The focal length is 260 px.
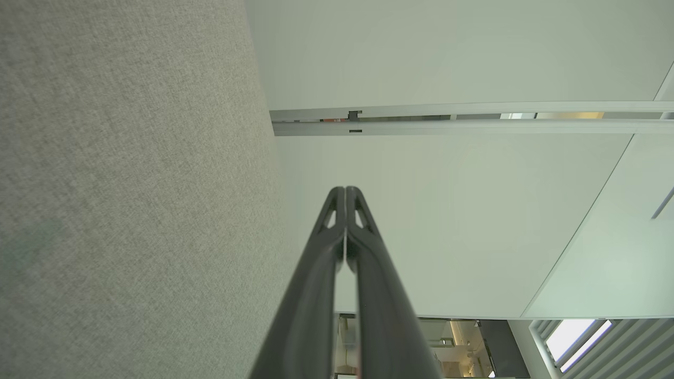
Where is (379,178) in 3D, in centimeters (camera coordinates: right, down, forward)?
(12.3, -3.3, 73.4)

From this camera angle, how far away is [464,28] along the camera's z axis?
0.517 meters

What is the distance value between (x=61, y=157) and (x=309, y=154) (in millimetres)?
623

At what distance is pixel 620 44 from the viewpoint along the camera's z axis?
0.493m

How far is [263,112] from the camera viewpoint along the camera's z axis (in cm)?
34.9

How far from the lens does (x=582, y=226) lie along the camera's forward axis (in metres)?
0.761

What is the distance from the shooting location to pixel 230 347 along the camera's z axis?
10.25 inches

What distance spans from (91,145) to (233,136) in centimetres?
14.2

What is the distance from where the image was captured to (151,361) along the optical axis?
17.1cm

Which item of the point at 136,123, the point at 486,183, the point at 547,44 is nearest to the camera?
the point at 136,123

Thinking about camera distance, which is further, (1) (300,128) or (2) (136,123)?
(1) (300,128)

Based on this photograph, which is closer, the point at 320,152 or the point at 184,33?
the point at 184,33

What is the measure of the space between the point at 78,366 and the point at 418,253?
0.872 metres

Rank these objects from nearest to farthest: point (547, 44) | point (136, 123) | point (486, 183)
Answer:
point (136, 123) < point (547, 44) < point (486, 183)

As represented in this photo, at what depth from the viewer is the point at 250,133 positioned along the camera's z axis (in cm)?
30.8

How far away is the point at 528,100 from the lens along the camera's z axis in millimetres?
581

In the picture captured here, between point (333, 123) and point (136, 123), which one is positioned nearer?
point (136, 123)

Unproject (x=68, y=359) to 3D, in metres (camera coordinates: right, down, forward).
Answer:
(-0.135, 0.086, 0.122)

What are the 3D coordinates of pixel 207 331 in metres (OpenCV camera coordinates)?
(-0.113, 0.125, 0.227)

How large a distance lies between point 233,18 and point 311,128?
0.422m

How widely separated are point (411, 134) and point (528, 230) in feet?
1.624

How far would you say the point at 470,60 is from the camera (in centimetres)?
54.8

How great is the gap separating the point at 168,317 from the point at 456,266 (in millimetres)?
914
